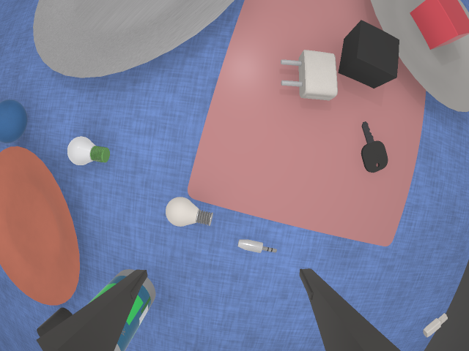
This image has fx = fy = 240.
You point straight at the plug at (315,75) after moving 71 millimetres right and 129 millimetres up.
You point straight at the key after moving 135 millimetres right and 68 millimetres up.
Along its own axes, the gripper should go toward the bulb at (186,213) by 31 millimetres left and 20 millimetres up.
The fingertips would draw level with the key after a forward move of 77 millimetres.
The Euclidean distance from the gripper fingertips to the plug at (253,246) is 74 millimetres.
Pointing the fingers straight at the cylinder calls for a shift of 213 millimetres left and 129 millimetres down.
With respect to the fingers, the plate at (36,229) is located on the left.
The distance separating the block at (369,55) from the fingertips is 191 millimetres.
